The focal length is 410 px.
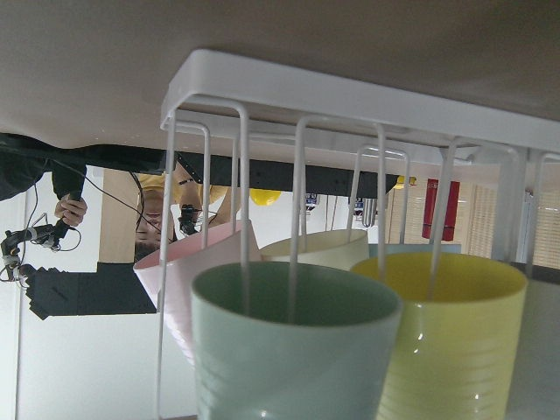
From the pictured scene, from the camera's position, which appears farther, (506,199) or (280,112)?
(506,199)

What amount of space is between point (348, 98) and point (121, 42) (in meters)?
0.08

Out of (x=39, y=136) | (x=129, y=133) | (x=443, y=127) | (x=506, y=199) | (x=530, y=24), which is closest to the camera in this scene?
(x=530, y=24)

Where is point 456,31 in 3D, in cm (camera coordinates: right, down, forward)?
(4.5, -4.6, 10.3)

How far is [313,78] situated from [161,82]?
0.260 ft

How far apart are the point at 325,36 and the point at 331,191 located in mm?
587

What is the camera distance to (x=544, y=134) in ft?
0.62

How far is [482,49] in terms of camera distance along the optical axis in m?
0.11

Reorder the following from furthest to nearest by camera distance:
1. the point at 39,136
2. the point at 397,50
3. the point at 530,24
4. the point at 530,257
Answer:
1. the point at 39,136
2. the point at 530,257
3. the point at 397,50
4. the point at 530,24

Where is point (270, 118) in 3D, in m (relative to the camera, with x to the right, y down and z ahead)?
(-0.006, -0.060, 0.261)

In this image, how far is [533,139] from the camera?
0.19 meters

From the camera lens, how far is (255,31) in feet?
0.38

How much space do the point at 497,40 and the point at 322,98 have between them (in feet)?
0.19

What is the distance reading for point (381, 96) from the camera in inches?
6.16

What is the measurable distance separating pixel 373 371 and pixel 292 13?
0.337 feet

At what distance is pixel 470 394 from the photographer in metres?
0.16

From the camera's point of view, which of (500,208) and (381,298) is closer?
(381,298)

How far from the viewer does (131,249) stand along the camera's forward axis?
1162mm

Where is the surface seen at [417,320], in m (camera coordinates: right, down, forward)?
(0.052, 0.041, 0.155)

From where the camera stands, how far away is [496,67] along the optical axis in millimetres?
128

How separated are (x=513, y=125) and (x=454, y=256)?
0.07 metres

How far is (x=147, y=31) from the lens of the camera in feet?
0.40
